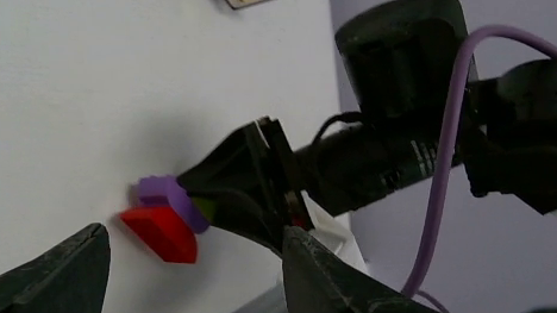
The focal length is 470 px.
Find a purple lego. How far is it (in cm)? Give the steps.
Position in the image: (157, 191)
Endpoints: (139, 181), (201, 213)
Apparent span = √((201 − 139)² + (213 − 181)²) = 70 px
True span ≈ 5.6 cm
Distance = focal length × true span / apparent span = 470 × 5.6 / 70 = 37.6 cm
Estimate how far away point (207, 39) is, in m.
0.47
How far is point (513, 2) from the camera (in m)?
0.65
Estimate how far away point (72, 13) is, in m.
0.34
